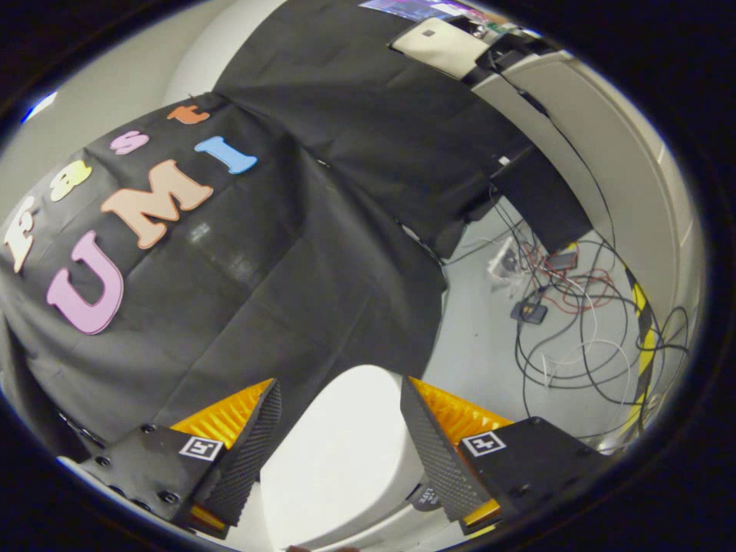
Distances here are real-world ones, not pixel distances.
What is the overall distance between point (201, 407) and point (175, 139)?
43.81 inches

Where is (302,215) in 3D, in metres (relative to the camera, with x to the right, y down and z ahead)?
(-0.233, -0.256, 0.865)

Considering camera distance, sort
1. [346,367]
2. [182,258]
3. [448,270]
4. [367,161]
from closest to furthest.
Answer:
1. [182,258]
2. [346,367]
3. [367,161]
4. [448,270]

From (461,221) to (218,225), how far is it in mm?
1018

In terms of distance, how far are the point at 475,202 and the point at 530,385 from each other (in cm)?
92.6

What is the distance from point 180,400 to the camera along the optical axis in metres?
0.44

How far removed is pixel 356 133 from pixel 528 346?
1083mm

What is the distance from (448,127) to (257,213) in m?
0.84

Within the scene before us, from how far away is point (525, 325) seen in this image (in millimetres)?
556

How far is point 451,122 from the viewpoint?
2.594ft

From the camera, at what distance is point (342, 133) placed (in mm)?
931

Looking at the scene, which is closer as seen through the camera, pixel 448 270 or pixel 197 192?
pixel 197 192

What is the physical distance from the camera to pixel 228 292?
0.63m

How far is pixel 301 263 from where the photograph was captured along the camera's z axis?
31.22 inches

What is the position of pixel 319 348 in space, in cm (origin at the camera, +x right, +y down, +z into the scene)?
(-14.3, 24.8, 71.0)

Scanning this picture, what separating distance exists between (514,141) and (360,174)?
0.71 meters

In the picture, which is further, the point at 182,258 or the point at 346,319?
the point at 346,319

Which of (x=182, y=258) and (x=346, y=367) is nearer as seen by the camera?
(x=182, y=258)

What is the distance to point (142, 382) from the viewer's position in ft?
1.29

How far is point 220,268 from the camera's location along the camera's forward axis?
25.11 inches

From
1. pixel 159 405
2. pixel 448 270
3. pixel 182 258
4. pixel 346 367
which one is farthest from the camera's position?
pixel 448 270

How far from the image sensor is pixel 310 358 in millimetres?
682

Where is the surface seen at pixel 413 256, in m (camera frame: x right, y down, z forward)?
(0.199, -0.098, 1.077)
